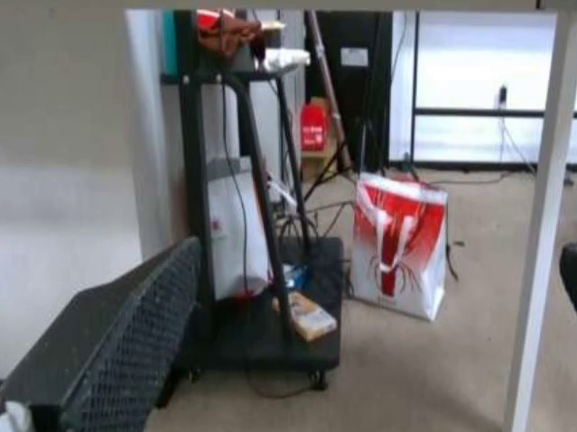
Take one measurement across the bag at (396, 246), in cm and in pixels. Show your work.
Physical size ≈ 28.8 cm
Edge pixels: (353, 243), (444, 250)
Size in pixels = √((444 − 353)² + (250 − 243)²) = 91 px
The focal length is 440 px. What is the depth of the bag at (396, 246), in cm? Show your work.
Depth = focal length × physical size / size in pixels = 440 × 28.8 / 91 = 139.3 cm
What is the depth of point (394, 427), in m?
1.001
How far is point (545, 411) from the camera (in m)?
1.044
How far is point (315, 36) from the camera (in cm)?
270.8
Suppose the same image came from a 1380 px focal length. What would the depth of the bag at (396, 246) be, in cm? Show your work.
Depth = focal length × physical size / size in pixels = 1380 × 28.8 / 91 = 436.7 cm
